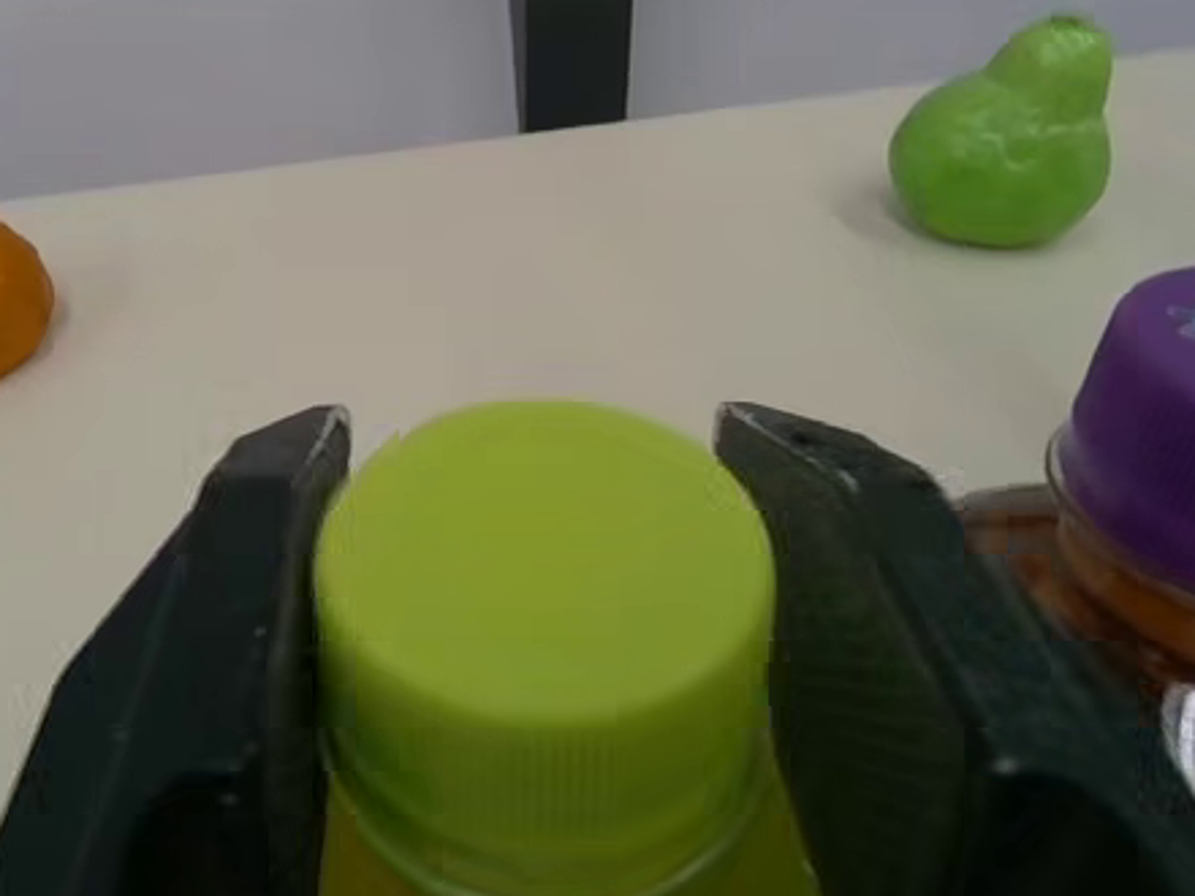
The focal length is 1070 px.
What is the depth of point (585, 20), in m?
0.656
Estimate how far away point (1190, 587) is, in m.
0.083
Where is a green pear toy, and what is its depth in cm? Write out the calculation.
Pixel: (1000, 139)
Endpoints: (974, 74), (1074, 223)
Span in pixels = sqrt((1074 - 974)^2 + (223 - 74)^2) = 179 px
True span ≈ 6.7 cm
Distance = focal length * true span / span in pixels = 1070 * 6.7 / 179 = 40.1 cm
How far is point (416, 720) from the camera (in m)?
0.066
